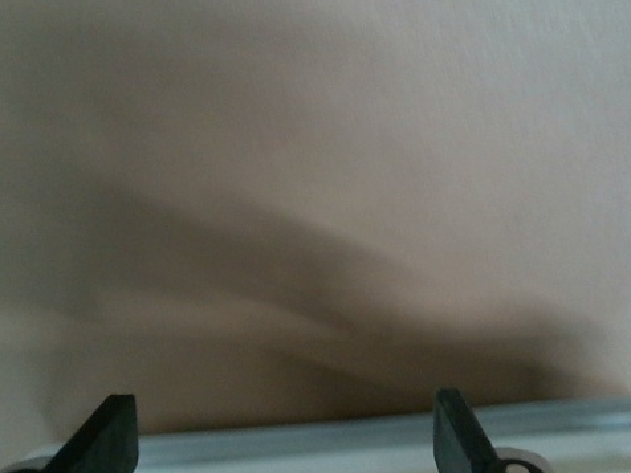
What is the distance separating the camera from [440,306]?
0.678ft

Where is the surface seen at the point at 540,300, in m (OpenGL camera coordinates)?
(0.090, -0.025, -0.205)

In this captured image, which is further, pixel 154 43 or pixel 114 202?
pixel 114 202

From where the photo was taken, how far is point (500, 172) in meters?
0.181

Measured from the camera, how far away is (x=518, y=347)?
0.708 feet

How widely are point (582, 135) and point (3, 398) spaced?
0.259m

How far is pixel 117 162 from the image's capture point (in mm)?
180

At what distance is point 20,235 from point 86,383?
0.239 ft

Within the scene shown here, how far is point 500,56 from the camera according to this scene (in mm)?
162

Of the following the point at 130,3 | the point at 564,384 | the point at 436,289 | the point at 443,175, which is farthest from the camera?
the point at 564,384

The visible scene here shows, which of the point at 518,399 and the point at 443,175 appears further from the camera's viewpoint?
the point at 518,399

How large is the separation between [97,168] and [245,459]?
0.131 m

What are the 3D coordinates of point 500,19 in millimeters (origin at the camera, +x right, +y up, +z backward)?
(58, 69, -157)

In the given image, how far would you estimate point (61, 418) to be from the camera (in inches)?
9.26

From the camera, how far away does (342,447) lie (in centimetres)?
21.7

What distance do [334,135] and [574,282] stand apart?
0.368ft

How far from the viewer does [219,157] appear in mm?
179

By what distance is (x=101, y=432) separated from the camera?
0.428 feet

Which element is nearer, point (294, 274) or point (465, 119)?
point (465, 119)

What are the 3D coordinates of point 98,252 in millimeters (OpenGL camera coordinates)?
(-82, -6, -196)

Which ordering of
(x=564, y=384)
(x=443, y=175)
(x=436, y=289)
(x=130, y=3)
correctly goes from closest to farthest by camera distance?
1. (x=130, y=3)
2. (x=443, y=175)
3. (x=436, y=289)
4. (x=564, y=384)

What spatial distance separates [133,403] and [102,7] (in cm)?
12.1

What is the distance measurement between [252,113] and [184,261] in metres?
0.064
